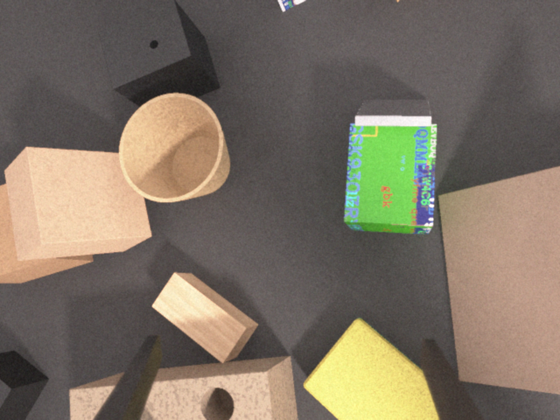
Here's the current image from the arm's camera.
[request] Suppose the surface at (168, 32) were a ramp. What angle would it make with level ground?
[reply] 0°
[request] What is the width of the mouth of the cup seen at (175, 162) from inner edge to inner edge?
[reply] 7.9 centimeters
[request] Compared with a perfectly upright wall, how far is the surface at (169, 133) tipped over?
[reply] 15°
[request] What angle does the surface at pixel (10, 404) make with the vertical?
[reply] 0°
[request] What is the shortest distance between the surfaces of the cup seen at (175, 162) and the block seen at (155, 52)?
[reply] 2.0 centimeters
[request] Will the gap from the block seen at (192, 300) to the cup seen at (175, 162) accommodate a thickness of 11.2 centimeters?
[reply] No
